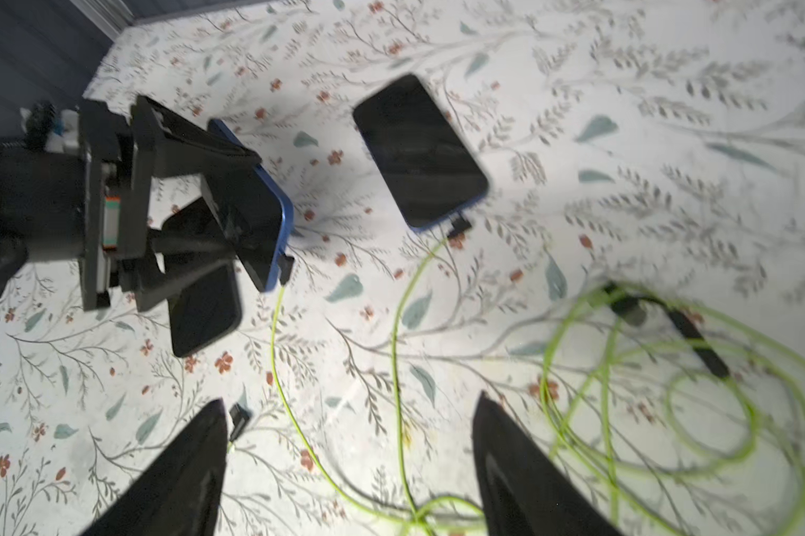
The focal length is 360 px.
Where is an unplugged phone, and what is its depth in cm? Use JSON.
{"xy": [436, 180], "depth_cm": 29.5}
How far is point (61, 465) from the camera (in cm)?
31.7
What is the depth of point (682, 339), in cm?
20.6
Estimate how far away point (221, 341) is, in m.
0.312
